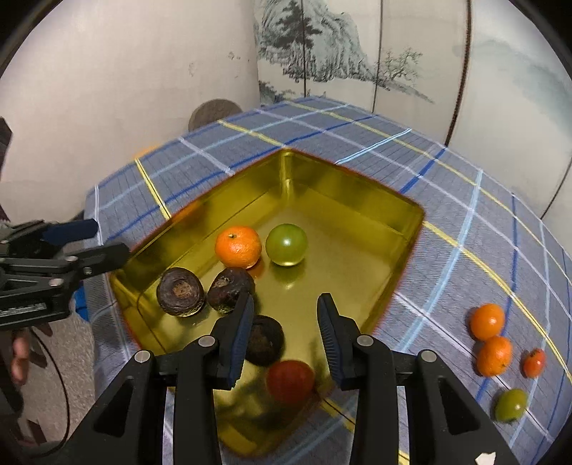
> Can you tell how much farther the camera is from the surface at column 453, row 234 than from the green fruit at column 286, row 244?
3.7 cm.
> Can you tell how much farther the camera is from the gold tray at column 390, row 200 than from the surface at column 119, row 307?
7.8 cm.
> Can you tell how much farther the camera is from the surface at column 104, row 314 than from the surface at column 125, row 254?
3.8 cm.
> How much deeper does the surface at column 163, row 85 sit in the image than the orange mandarin at column 238, row 248?
86.0 cm.
> How far apart are the orange mandarin at column 238, row 248 and the surface at column 428, row 229 in real space, point to point?
21.6 cm.
> If I'm looking through this camera, how far away is the surface at column 311, row 246?
21.1 cm.
> How far away does the surface at column 428, row 229 sit from the point where this was shot?
22.2 cm.
